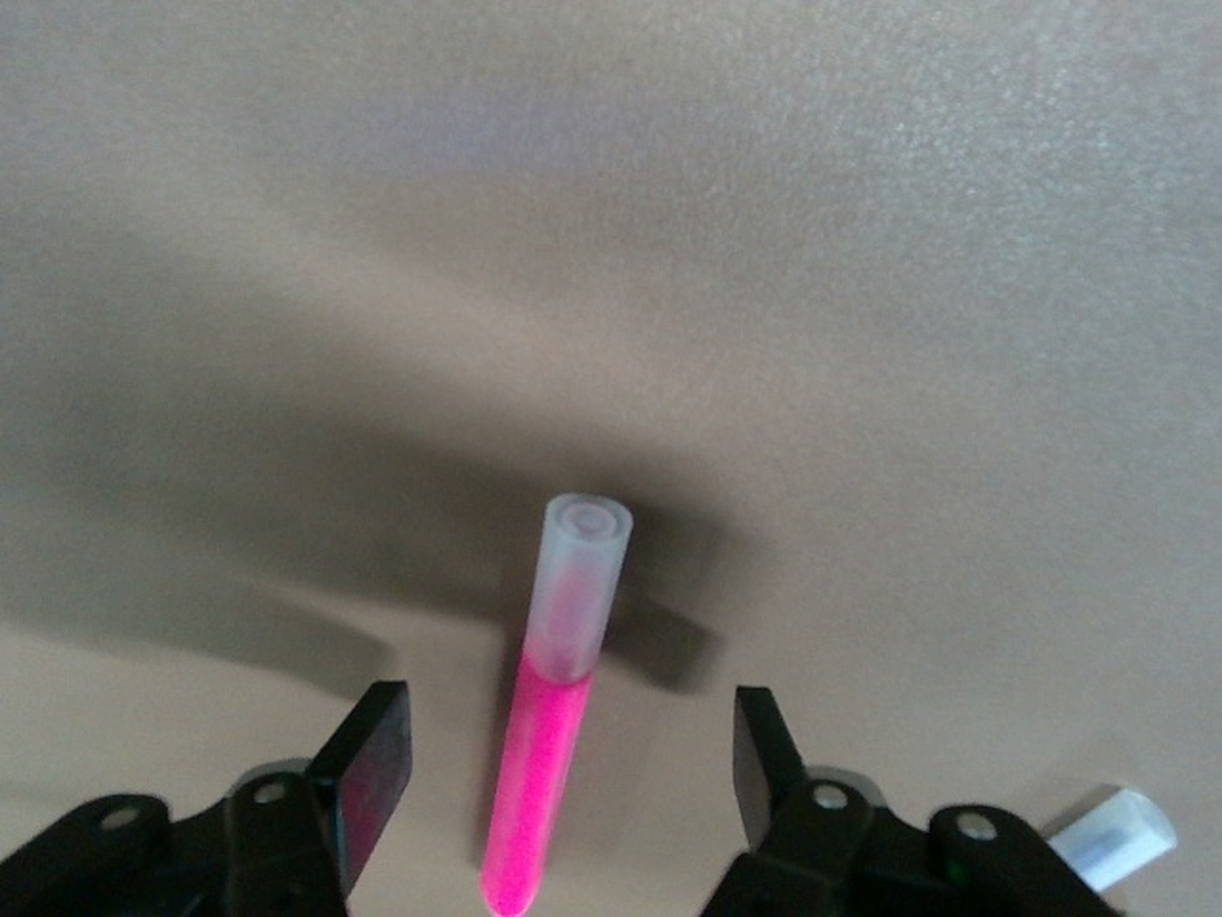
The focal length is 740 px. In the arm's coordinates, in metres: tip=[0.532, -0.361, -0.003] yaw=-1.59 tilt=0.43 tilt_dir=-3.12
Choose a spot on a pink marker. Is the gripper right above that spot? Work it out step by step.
Pink marker: pixel (545, 757)
Spot straight below the gripper: (570, 746)
Offset right in the image ≈ -0.004 m
Offset up in the image ≈ 0.007 m
Image right, in the arm's axes = (cos(yaw), sin(yaw)) = (cos(-1.59), sin(-1.59)) = (-0.019, -1.000)
Image up, in the arm's axes = (-sin(yaw), cos(yaw)) = (1.000, -0.019)
Move = offset right · image right + offset up · image up = -0.004 · (-0.019, -1.000) + 0.007 · (1.000, -0.019) = (0.007, 0.004) m
Target = tip + move = (0.532, -0.361) + (0.007, 0.004) = (0.539, -0.357) m
Distance to move = √(0.007² + 0.004²) = 0.008 m
Lined up (within 0.02 m)? 0.008 < 0.02, so yes
